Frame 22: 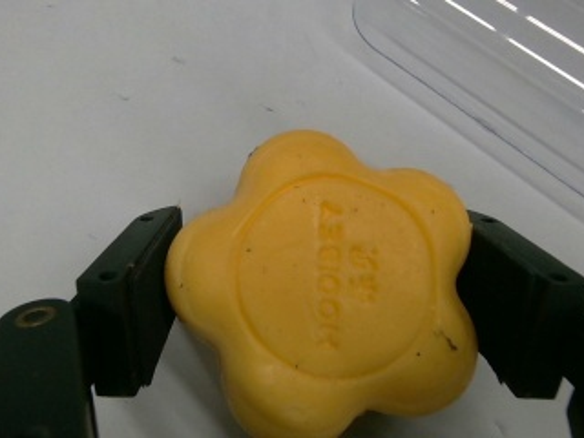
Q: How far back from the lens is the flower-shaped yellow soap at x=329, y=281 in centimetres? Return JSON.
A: {"answer_cm": 6.6}
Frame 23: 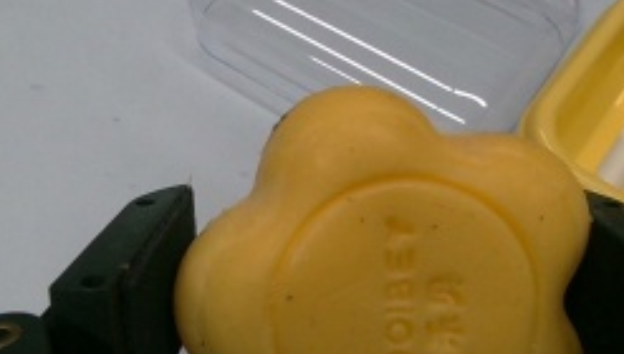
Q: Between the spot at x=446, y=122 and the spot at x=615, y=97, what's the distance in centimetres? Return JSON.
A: {"answer_cm": 5.7}
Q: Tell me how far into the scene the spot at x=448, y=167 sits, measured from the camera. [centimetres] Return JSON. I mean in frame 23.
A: {"answer_cm": 7.0}
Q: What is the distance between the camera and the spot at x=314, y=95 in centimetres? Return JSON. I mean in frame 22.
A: {"answer_cm": 12.9}
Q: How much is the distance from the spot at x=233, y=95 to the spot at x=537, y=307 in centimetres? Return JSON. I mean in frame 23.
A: {"answer_cm": 15.1}
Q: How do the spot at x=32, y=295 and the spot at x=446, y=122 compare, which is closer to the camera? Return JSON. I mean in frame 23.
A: {"answer": "spot at x=32, y=295"}
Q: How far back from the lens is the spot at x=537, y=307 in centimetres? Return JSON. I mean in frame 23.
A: {"answer_cm": 7.2}
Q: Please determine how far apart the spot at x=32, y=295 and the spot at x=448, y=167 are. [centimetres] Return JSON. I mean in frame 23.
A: {"answer_cm": 14.4}
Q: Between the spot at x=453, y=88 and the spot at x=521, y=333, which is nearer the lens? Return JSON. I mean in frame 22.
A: {"answer": "spot at x=521, y=333"}
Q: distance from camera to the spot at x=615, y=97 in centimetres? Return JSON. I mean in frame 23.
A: {"answer_cm": 18.6}
